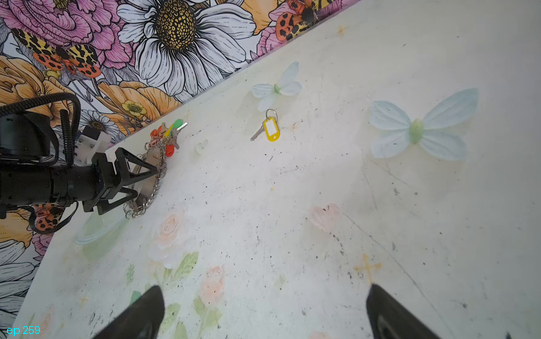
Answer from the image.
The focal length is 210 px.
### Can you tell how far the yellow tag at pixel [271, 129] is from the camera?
35.2 cm

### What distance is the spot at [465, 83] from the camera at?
24.5 cm

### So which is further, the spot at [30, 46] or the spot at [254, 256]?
the spot at [30, 46]

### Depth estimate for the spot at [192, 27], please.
45.2 cm

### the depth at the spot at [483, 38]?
26.1 cm

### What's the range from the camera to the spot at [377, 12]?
36.4 cm

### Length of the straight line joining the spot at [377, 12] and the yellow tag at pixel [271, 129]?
25.8 cm

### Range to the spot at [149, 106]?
61.3 cm

